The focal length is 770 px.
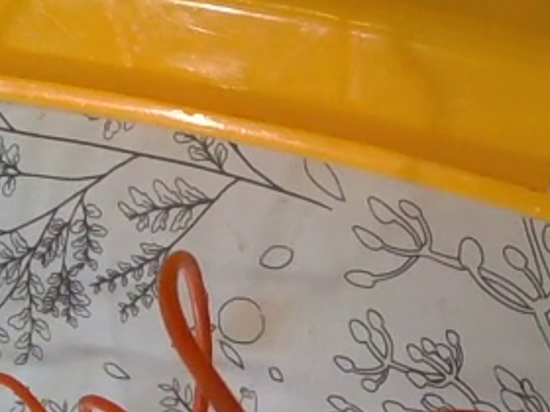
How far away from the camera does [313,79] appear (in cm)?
9.7

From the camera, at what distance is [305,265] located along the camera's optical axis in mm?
139

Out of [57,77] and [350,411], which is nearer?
[57,77]

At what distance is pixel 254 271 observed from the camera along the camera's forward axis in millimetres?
142

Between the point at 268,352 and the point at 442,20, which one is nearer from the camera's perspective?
the point at 442,20

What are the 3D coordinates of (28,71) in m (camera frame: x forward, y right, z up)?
(0.113, -0.035, 0.019)

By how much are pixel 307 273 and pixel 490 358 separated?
36 millimetres

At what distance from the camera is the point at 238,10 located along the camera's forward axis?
0.09m

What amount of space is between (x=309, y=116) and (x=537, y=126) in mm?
29

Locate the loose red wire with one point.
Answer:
[220, 397]

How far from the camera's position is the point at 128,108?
111 millimetres

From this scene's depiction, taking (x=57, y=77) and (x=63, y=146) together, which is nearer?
(x=57, y=77)

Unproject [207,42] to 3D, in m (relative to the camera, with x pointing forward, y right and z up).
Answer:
(0.099, -0.008, 0.021)

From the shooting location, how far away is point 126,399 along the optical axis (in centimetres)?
15.0

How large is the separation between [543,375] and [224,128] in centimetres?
6.9

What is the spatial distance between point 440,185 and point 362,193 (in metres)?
0.04

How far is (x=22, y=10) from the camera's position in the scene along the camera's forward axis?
105 mm

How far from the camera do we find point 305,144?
0.10 m
